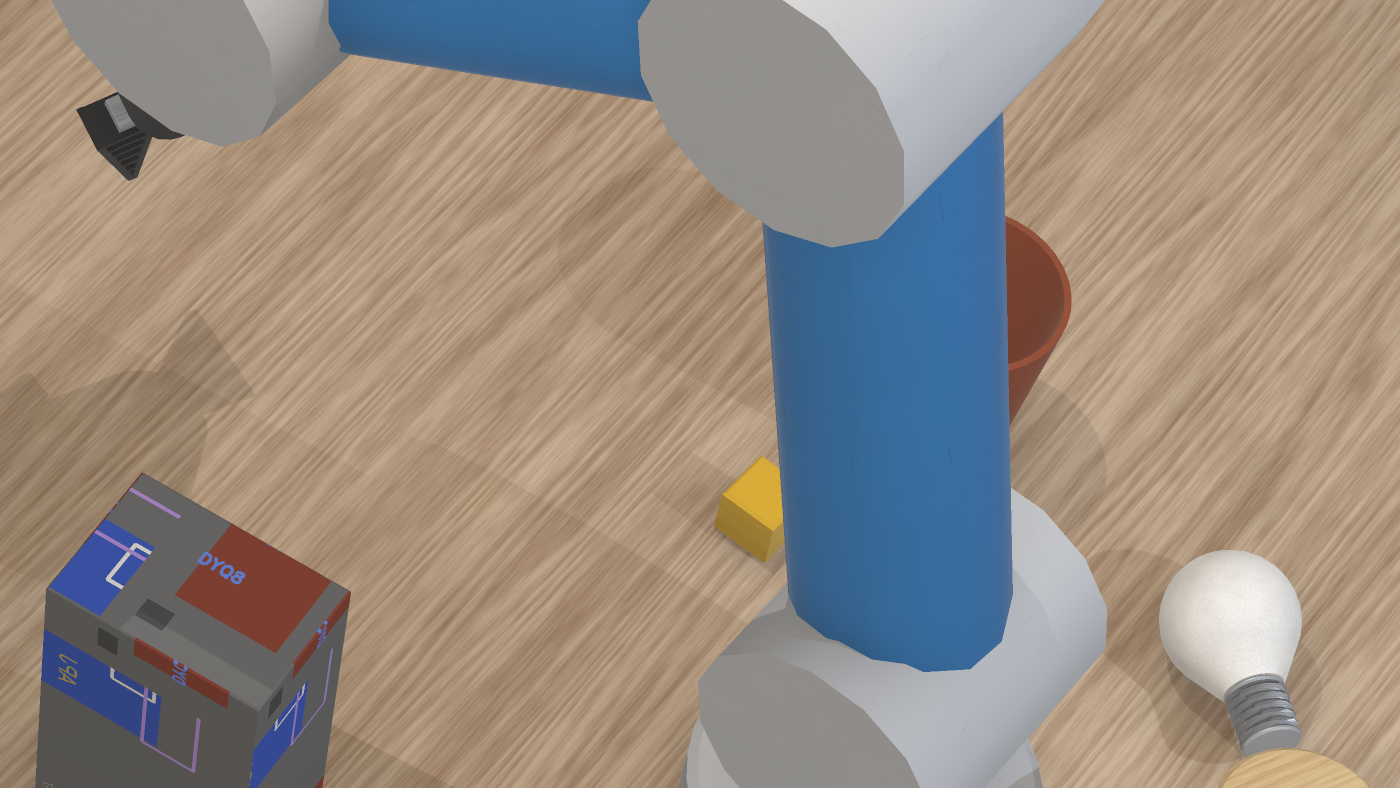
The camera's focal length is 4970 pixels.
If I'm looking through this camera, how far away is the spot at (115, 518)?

The distance between the camera and the spot at (115, 518) comes out to 1.82 m.

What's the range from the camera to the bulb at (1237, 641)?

The depth of the bulb at (1237, 641) is 2.01 m.

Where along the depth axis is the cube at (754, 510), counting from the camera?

The distance from the camera to the cube at (754, 510) is 2.04 m.

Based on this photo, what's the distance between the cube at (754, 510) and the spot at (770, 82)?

Going straight from the cube at (754, 510) to the spot at (770, 82) covers 0.45 m.

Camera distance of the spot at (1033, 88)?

From the lens, the spot at (1033, 88) is about 2.22 m away.

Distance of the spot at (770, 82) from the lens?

The range from the camera to the spot at (770, 82) is 1.61 m.

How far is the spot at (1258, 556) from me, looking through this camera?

Measured from the camera, the spot at (1258, 556) is 2.03 m away.

